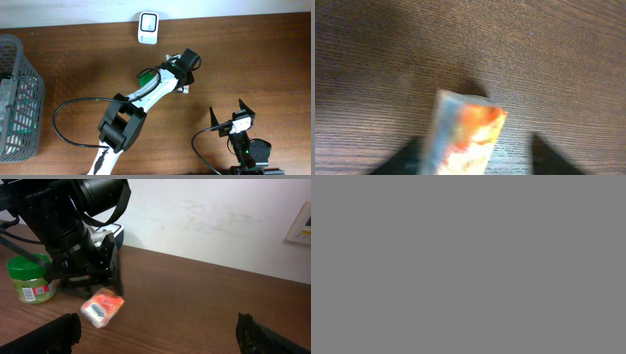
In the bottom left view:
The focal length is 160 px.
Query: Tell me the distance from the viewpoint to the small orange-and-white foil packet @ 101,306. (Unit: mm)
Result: Around 303 millimeters
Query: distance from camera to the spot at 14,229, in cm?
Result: Around 65.4 centimeters
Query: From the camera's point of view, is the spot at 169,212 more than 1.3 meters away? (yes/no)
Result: No
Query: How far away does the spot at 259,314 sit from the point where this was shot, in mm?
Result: Around 390 millimeters
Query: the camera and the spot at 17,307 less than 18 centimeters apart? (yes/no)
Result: No
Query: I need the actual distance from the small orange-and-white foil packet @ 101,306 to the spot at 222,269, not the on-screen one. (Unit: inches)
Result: Around 18.2 inches
